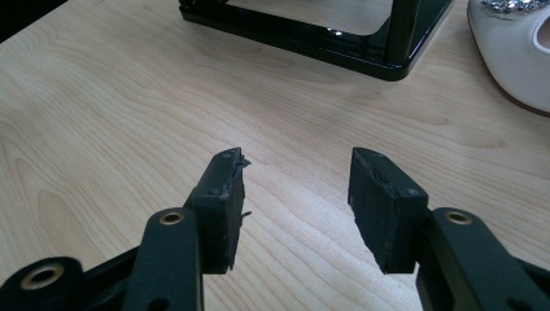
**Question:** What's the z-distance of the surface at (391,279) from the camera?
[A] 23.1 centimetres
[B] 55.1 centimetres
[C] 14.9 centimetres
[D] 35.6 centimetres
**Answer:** C

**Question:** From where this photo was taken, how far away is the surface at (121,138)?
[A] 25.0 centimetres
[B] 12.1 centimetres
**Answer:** A

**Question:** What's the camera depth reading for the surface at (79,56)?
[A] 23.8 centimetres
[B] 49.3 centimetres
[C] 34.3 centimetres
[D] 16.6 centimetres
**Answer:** C

